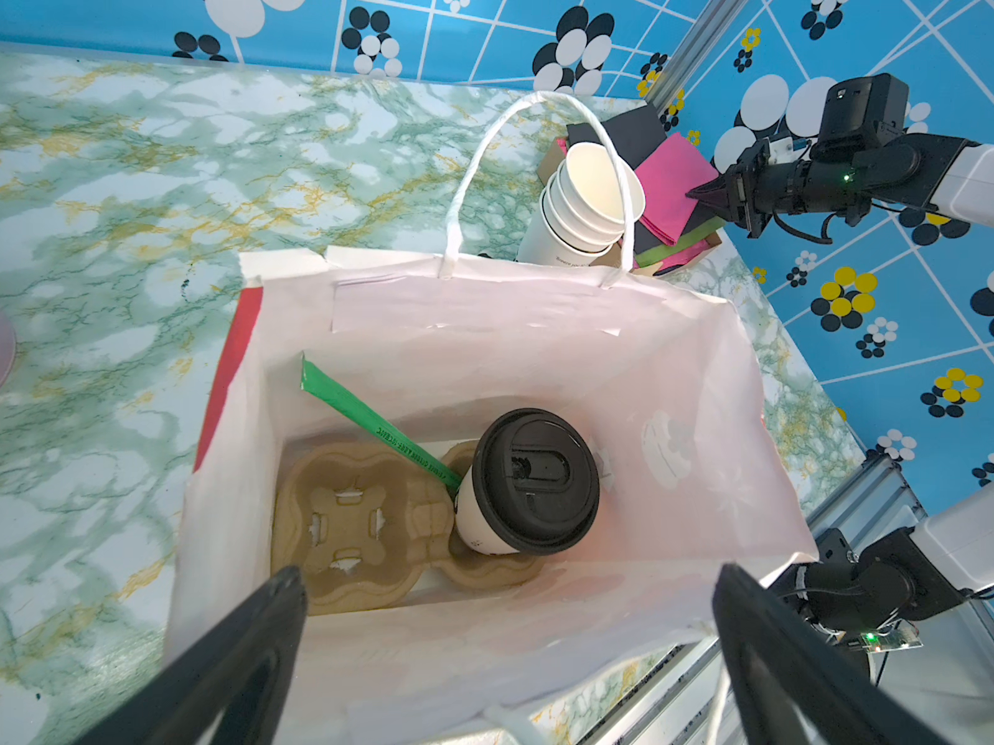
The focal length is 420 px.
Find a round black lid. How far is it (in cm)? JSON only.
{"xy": [533, 460], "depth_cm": 26.4}
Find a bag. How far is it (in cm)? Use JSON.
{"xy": [454, 338], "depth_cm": 20.2}
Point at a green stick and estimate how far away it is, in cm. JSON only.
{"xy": [317, 384], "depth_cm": 18.6}
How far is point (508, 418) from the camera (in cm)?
28.1
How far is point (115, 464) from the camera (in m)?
0.295
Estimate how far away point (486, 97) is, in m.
0.626
